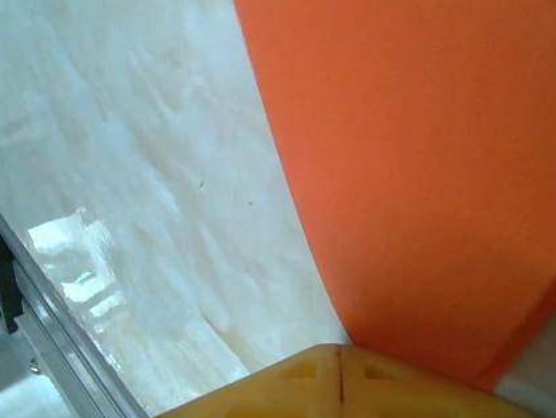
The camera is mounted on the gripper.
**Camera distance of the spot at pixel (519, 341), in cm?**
6.6cm.

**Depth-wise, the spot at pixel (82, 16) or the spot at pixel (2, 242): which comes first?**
The spot at pixel (82, 16).

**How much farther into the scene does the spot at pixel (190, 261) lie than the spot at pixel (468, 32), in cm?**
7.3cm.

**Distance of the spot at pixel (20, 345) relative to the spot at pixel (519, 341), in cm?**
35.3cm.

